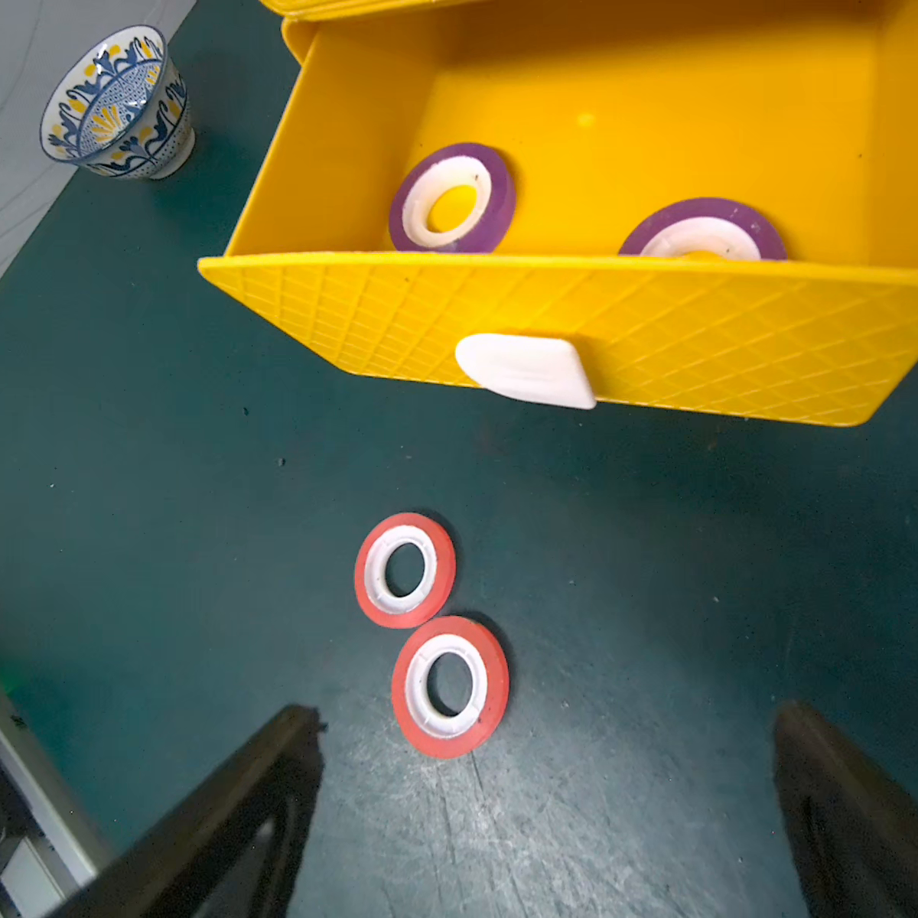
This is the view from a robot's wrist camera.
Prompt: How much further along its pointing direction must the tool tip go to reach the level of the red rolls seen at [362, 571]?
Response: approx. 5.5 in

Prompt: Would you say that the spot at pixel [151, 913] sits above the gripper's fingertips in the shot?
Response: no

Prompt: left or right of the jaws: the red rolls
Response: left

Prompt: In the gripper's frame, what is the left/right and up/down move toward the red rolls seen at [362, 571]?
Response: left 3.4 in; down 3.0 in

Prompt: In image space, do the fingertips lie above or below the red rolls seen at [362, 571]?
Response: below

